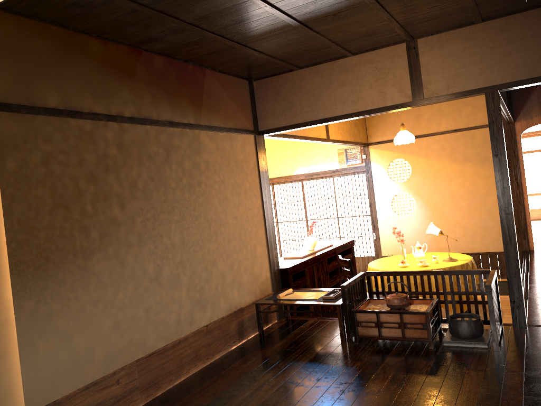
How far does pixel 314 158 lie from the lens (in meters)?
9.01

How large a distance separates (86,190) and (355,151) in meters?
6.21

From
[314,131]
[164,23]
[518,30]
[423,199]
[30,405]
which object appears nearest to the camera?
[30,405]

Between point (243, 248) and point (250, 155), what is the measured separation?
99 centimetres

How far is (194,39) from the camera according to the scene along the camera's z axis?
359cm

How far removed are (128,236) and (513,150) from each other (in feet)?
20.8

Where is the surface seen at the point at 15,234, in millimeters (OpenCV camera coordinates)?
(-1434, 256, 2629)

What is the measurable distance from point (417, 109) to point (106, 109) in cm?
605

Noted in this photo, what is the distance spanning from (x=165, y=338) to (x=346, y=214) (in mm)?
7580

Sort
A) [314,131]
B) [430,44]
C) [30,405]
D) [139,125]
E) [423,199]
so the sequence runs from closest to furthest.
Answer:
[30,405] → [139,125] → [430,44] → [314,131] → [423,199]

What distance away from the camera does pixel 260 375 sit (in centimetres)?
357

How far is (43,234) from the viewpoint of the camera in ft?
9.11

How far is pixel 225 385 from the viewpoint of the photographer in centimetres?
346

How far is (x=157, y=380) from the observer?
3425mm

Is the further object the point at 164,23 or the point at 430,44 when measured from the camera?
the point at 430,44

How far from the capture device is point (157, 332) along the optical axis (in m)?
3.50

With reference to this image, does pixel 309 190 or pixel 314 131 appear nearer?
pixel 314 131

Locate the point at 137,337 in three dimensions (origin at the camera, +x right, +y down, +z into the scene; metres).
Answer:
(-0.94, 1.05, 3.32)

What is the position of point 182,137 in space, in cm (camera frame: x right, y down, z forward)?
(-75, -44, 399)

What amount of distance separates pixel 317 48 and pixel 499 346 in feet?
9.41

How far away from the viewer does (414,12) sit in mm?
3565

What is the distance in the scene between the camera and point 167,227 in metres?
3.71
